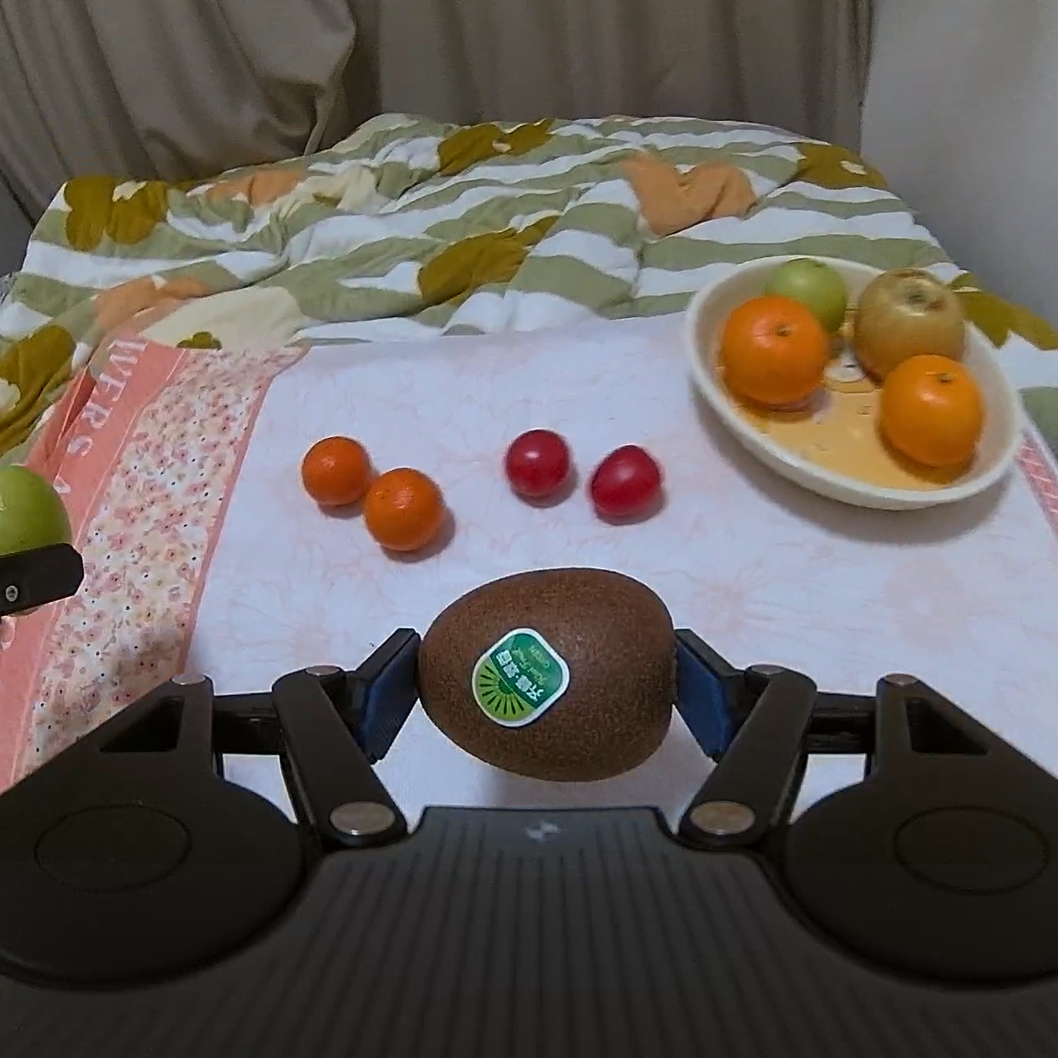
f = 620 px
If the photo is cropped starting at the lower edge, would the green fruit at (807, 281) be removed before the brown kiwi?
A) no
B) yes
-> A)
If the camera rolled a full turn around its lens axis, which side of the image would the green fruit at (807, 281) be on, right or left?
A) left
B) right
-> B)
What sign is the green fruit at (807, 281)'s horizontal offset from centre if leftward counts as positive, negative or positive?
A) negative
B) positive
-> A)
With depth measured from the camera, does `depth(the green fruit at (807, 281)) < depth(the brown kiwi)` hold?
A) yes
B) no
-> B)
Judging sizes from this photo as if everything were the same distance away, would you underestimate or overestimate the size of the green fruit at (807, 281) relative to the brown kiwi?
A) overestimate
B) underestimate
-> B)
In standard image coordinates, where y grows downward, which of the green fruit at (807, 281) or the brown kiwi has the smaller y value?
A) the brown kiwi
B) the green fruit
-> B)
